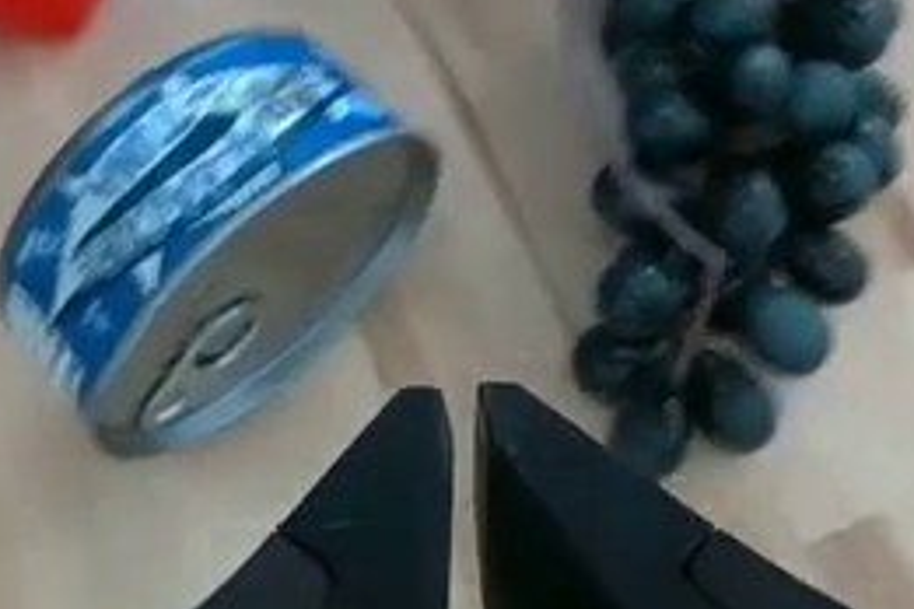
Determine whether the tipped blue-labelled tin is narrower than 10 cm. True or false? True.
How far into the scene is the tipped blue-labelled tin, counting from the camera? (in centimetres) 18.1 cm.
